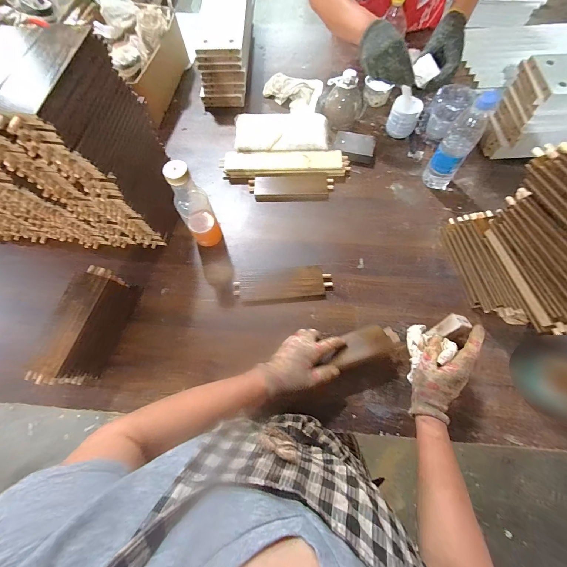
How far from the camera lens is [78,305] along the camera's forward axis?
473 millimetres

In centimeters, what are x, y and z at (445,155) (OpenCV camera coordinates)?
(35.0, -27.6, 59.4)

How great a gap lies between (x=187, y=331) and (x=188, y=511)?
0.375 meters

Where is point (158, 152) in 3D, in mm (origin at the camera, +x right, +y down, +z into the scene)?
(-257, -270, 566)

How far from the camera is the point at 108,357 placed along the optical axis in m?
0.528

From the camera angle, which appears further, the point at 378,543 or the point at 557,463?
the point at 557,463

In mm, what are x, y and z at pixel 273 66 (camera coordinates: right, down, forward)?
(-31, -656, 829)

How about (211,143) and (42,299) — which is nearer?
(42,299)

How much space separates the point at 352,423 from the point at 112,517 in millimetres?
393

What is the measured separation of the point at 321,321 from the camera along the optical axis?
561mm

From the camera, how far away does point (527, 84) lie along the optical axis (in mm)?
571

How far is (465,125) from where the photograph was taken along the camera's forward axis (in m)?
0.533

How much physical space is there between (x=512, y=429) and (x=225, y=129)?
0.926m

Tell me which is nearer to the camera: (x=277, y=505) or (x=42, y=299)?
(x=277, y=505)

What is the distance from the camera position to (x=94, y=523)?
19.6cm

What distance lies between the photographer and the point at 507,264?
18.24 inches

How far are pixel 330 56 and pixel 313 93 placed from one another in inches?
9.48

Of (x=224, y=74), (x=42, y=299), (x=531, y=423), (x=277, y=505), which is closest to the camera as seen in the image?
(x=277, y=505)

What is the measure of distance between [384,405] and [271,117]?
2.320 feet

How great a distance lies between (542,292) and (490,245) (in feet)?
0.358

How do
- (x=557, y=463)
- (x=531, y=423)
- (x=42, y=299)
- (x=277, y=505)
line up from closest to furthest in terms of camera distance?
(x=277, y=505)
(x=531, y=423)
(x=42, y=299)
(x=557, y=463)

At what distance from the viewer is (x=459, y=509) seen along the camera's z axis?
0.335 metres

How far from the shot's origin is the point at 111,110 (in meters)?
0.431
